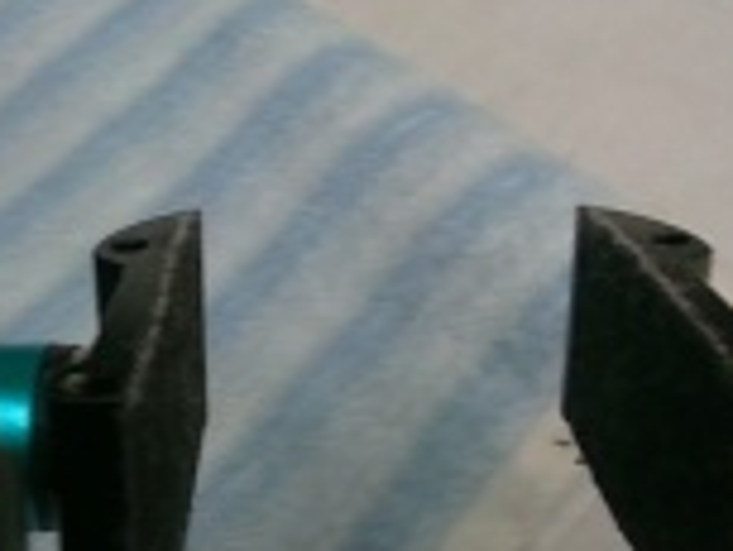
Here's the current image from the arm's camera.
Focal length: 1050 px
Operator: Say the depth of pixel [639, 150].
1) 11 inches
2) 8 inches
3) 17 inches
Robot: 2)
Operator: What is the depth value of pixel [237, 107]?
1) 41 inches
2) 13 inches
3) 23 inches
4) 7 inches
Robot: 4)
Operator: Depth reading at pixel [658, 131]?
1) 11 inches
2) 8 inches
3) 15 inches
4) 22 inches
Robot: 2)
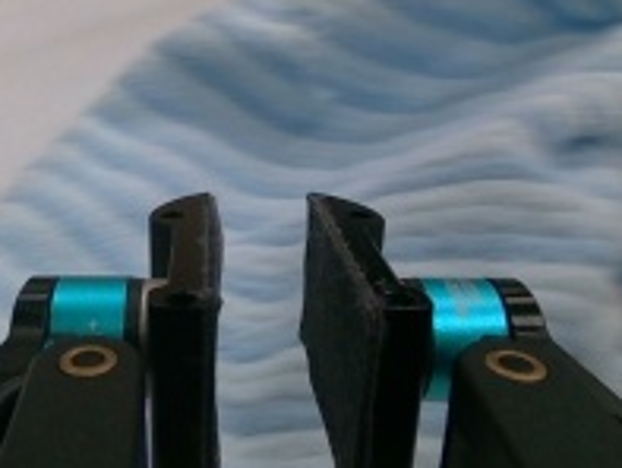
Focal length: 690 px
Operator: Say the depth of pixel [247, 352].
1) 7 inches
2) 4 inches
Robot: 1)
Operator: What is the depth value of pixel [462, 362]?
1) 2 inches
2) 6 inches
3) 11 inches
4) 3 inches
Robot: 4)
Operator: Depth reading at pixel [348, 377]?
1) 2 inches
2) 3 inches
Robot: 2)
